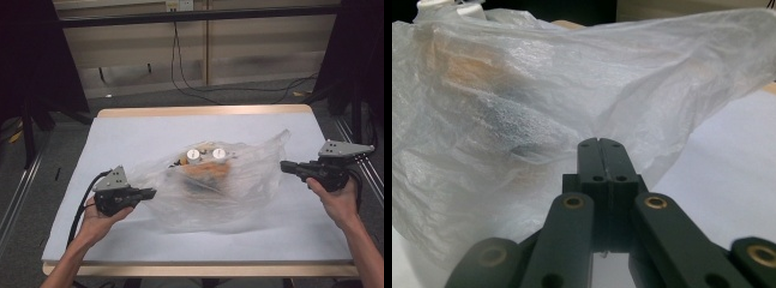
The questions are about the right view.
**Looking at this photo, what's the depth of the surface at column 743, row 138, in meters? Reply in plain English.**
Measured from the camera, the surface at column 743, row 138 is 0.291 meters away.

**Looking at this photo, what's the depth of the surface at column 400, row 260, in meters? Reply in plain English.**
Measured from the camera, the surface at column 400, row 260 is 0.220 meters away.

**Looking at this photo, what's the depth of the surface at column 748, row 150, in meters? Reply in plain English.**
Measured from the camera, the surface at column 748, row 150 is 0.278 meters away.

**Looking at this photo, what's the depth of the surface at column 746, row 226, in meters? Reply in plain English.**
Measured from the camera, the surface at column 746, row 226 is 0.217 meters away.

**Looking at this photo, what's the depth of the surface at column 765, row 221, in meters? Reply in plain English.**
Measured from the camera, the surface at column 765, row 221 is 0.219 meters away.

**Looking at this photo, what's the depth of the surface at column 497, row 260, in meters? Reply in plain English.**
Measured from the camera, the surface at column 497, row 260 is 0.053 meters away.

